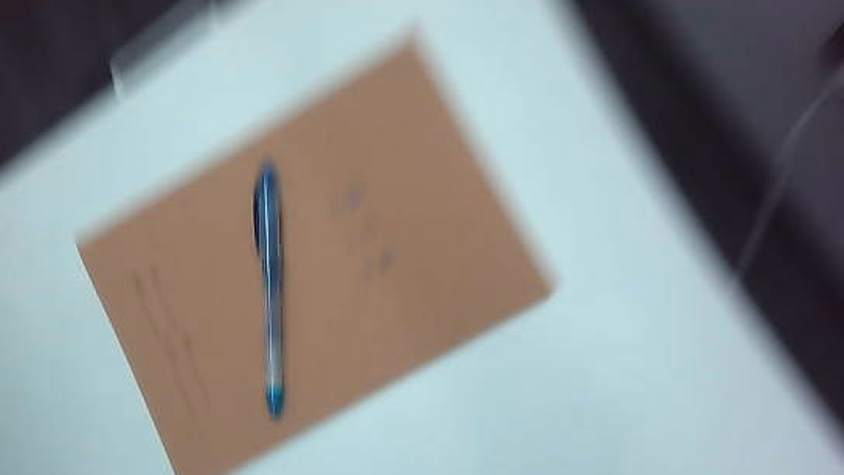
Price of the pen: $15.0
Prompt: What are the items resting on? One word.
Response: Table

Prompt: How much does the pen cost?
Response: $15.0

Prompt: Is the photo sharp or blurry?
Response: Blurry, especially toward the edges

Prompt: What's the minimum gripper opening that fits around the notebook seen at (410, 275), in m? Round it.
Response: 0.18

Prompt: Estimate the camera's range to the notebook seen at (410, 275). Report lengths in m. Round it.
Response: 0.42

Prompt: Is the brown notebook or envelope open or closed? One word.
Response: Closed

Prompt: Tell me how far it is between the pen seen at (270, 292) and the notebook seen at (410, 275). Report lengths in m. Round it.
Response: 0.09

